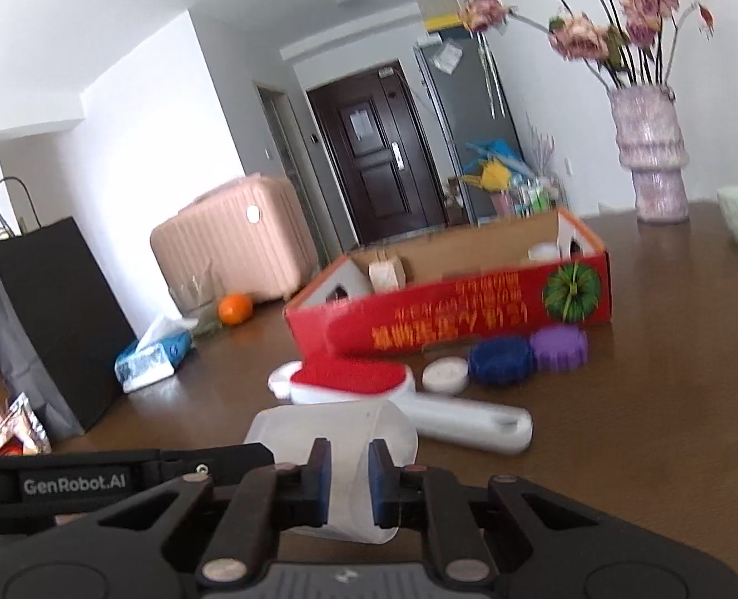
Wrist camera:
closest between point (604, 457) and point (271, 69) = point (604, 457)
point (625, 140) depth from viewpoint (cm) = 57.4
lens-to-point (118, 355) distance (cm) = 61.2
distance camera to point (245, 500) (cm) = 7.4
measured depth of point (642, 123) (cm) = 52.6
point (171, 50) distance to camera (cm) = 253.5
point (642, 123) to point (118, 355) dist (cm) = 96.3
